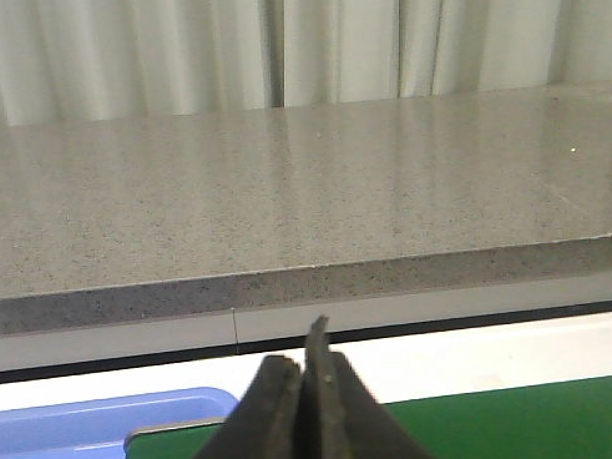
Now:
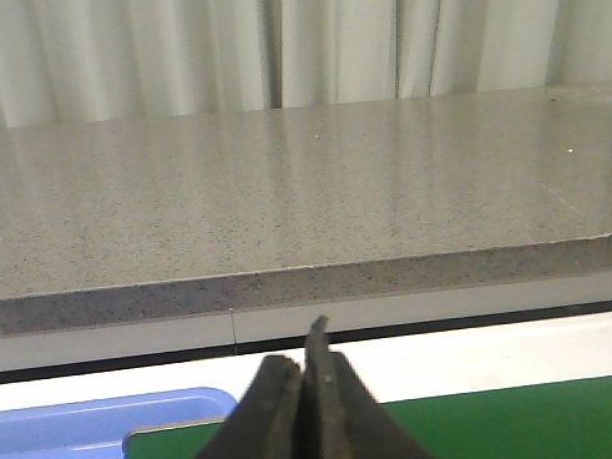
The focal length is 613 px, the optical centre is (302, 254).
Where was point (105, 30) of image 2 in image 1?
[106, 29]
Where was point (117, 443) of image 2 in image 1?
[119, 443]
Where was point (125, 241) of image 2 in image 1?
[126, 240]
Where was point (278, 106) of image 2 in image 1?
[280, 105]
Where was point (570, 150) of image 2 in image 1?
[572, 149]
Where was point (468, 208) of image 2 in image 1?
[469, 208]
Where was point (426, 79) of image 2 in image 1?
[428, 78]
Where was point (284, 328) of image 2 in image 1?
[285, 328]
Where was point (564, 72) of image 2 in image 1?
[566, 71]
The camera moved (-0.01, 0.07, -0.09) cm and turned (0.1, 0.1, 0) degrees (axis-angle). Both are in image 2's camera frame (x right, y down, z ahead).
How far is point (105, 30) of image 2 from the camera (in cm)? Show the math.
Same point in image 1: (106, 29)
Lens distortion: small
Corrected for the turn = (106, 29) rotated by (-0.1, -0.1, 0) degrees = (105, 30)
Disparity in x = 105 - 105 = 0 px, too small to triangulate
Depth ≈ 102.5 cm
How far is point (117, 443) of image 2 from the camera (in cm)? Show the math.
Same point in image 1: (119, 443)
Lens distortion: small
Corrected for the turn = (119, 443) rotated by (-0.1, -0.1, 0) degrees = (118, 444)
Disparity in x = 118 - 117 = 1 px, too small to triangulate
Depth ≈ 50.6 cm
